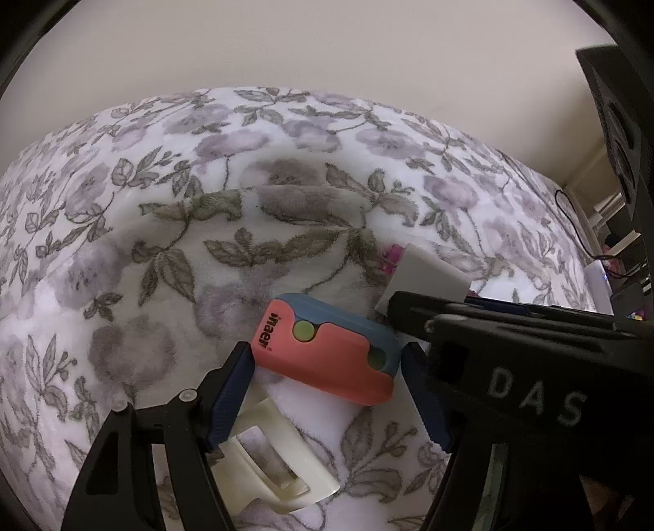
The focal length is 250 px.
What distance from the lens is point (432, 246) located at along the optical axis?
163 mm

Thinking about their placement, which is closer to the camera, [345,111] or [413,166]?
[413,166]

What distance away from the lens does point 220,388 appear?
76 mm

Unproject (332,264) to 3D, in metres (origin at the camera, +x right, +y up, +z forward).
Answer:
(0.004, 0.010, 0.152)

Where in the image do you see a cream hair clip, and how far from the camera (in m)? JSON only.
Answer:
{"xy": [266, 462], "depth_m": 0.100}

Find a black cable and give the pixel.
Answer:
[572, 229]

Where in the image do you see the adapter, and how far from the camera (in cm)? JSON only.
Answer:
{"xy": [425, 278], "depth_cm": 12.6}

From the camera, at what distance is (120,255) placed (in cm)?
12.8

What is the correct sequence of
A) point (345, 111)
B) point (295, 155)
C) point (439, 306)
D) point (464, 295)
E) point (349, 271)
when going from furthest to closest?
point (345, 111) > point (295, 155) > point (349, 271) > point (464, 295) > point (439, 306)

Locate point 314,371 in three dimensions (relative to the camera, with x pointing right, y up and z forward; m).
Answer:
(-0.005, -0.040, 0.106)

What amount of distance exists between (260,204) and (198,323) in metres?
0.085

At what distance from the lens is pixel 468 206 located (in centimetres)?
20.5

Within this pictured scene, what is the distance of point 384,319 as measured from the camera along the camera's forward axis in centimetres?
14.4

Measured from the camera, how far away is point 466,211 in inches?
7.90

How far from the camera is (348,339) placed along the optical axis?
11.4cm

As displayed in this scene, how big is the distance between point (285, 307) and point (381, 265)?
0.072 meters

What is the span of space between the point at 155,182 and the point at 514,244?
33.2 cm

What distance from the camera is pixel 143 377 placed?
104 mm

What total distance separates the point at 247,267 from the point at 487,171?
0.303 metres

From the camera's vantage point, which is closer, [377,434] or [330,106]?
[377,434]
